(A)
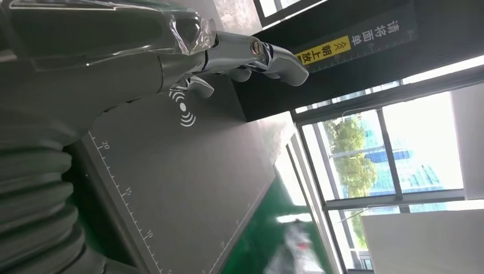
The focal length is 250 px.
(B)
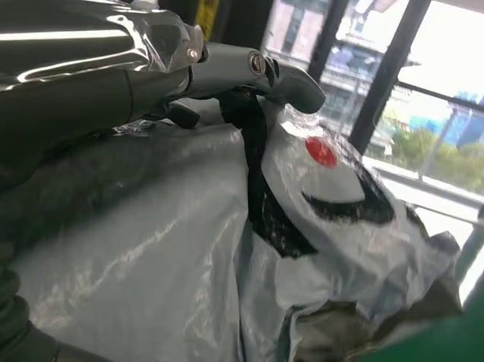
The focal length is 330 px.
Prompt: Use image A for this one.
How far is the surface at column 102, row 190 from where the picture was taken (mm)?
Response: 211 millimetres

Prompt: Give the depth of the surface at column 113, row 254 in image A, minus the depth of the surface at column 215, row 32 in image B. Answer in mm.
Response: -174 millimetres

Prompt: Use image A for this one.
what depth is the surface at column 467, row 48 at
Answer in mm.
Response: 311 millimetres

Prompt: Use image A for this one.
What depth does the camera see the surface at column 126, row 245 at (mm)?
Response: 220 millimetres

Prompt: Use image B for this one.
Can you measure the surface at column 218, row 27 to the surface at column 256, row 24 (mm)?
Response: 45 millimetres

